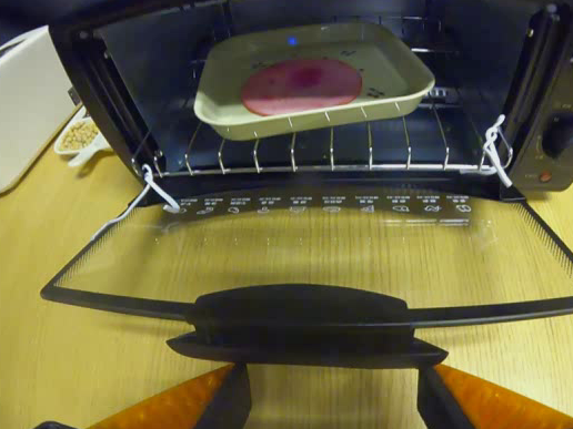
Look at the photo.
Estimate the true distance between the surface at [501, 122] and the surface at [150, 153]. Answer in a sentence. The surface at [501, 122] and the surface at [150, 153] sit about 9.0 in from each other.
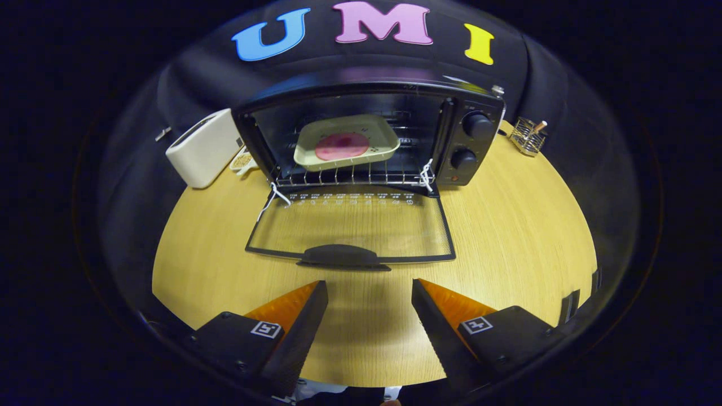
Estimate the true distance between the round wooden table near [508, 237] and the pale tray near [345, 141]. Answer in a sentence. The round wooden table near [508, 237] and the pale tray near [345, 141] sit about 11.9 in from each other.
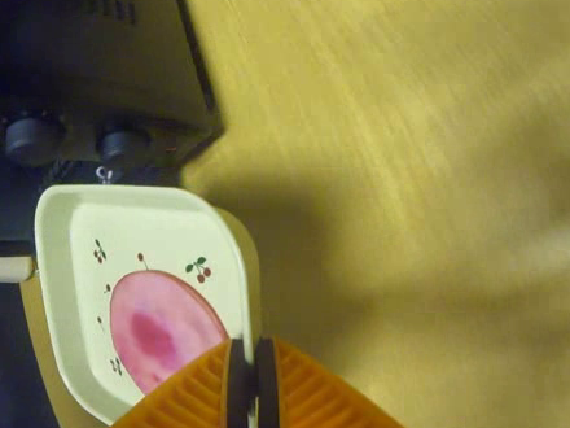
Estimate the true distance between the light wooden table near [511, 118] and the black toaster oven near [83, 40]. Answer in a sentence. The light wooden table near [511, 118] and the black toaster oven near [83, 40] sit about 9.8 in from each other.
